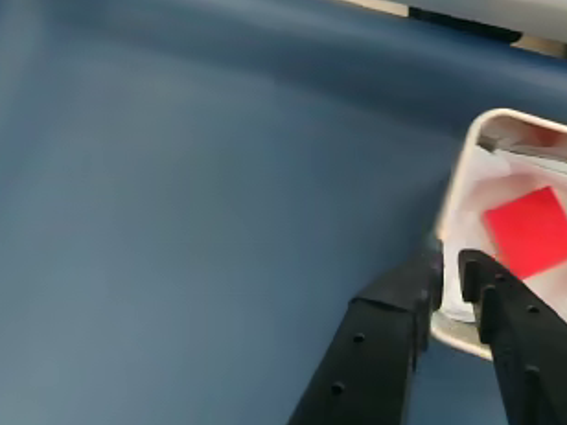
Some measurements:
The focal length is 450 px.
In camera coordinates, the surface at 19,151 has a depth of 11.2 in.
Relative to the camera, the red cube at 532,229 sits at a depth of 6.9 in.
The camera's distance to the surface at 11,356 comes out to 10.8 in.
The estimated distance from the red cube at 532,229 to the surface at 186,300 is 6.6 in.
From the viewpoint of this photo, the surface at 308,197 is 9.3 in away.
